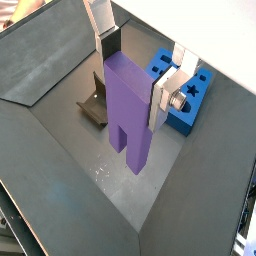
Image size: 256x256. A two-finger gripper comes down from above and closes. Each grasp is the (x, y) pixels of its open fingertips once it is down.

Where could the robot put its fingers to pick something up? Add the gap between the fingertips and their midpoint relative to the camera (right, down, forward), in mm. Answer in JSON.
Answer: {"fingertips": [[82, 122], [95, 105]], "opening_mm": 74, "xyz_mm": [-134, -39, 581]}

